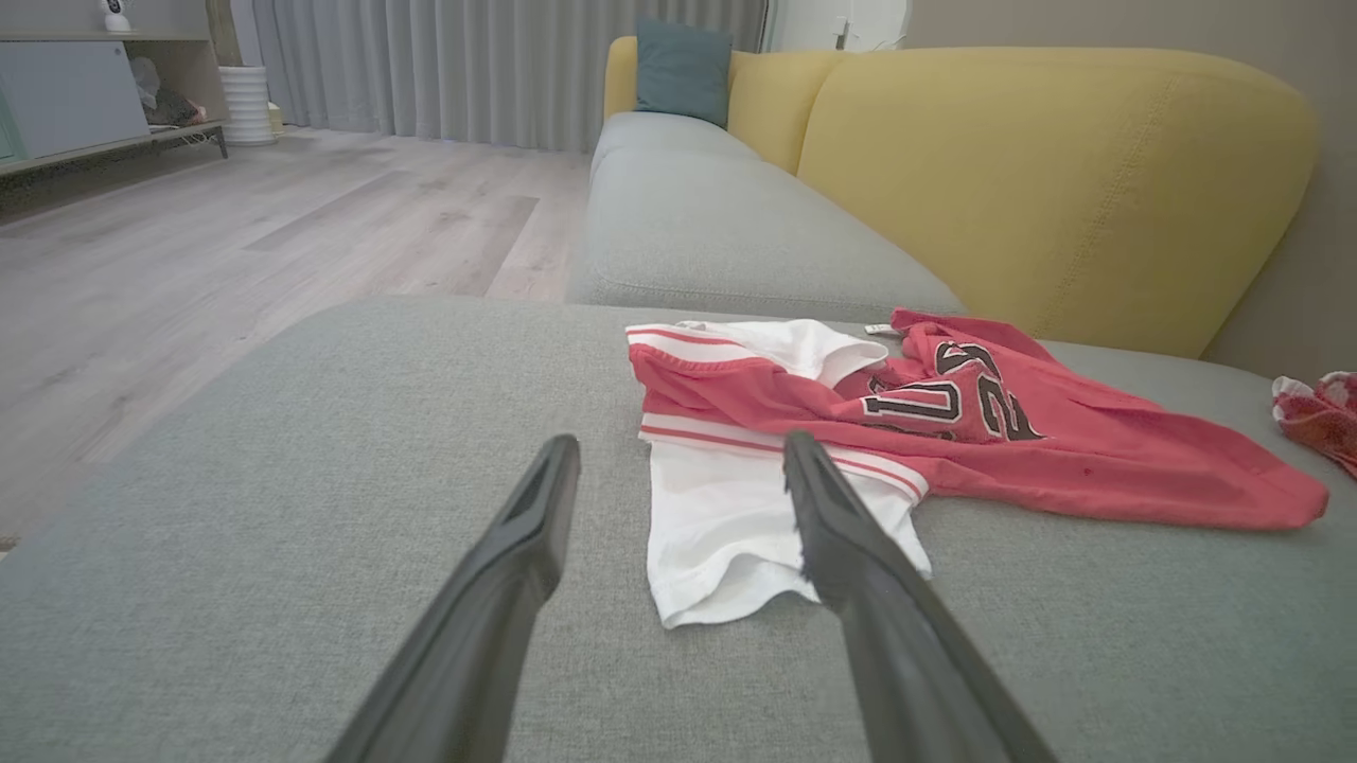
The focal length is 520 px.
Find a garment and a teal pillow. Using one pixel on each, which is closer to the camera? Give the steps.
Garment: at (958, 420), depth ≈ 29.1 cm
Teal pillow: at (681, 51), depth ≈ 238.7 cm
Comparison: 29.1 < 238.7
Closer: garment
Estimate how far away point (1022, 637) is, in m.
0.220
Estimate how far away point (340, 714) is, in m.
0.172
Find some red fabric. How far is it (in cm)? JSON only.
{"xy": [1081, 451], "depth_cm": 30.1}
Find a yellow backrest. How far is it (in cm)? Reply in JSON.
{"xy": [1081, 176], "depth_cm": 60.5}
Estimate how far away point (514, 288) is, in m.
1.414
